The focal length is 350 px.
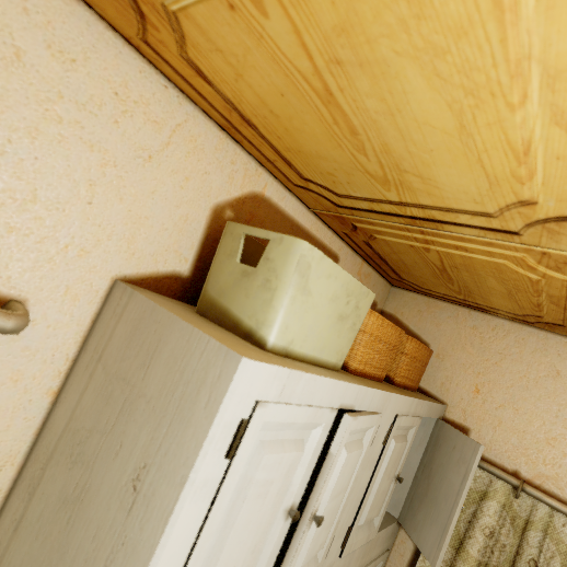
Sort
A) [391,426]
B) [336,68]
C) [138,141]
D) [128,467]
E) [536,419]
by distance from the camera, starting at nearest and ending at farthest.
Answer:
[336,68], [128,467], [138,141], [391,426], [536,419]

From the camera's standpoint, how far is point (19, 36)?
0.63m

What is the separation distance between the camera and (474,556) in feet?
3.92

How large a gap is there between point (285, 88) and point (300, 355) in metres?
0.52

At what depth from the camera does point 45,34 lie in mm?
651

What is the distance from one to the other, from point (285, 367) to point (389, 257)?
0.92 meters

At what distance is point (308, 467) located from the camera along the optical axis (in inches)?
28.3

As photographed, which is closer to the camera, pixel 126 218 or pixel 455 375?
pixel 126 218

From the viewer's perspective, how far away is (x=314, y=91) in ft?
1.99

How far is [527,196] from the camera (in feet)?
1.99

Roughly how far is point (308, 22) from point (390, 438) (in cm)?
103

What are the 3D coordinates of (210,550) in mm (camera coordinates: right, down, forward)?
(-119, 443, 585)

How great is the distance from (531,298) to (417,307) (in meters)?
0.66

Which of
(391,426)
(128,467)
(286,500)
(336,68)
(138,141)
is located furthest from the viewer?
(391,426)

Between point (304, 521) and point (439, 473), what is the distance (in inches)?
32.4

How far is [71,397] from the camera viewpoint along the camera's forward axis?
0.78 meters

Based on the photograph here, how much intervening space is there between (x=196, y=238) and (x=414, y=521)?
132cm

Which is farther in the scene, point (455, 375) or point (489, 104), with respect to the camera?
point (455, 375)

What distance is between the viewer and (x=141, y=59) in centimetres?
76

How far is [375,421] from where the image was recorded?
0.90 metres

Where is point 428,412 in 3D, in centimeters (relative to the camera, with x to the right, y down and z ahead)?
(55, 49, 128)

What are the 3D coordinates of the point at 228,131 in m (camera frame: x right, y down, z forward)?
(-0.14, -0.39, 0.93)
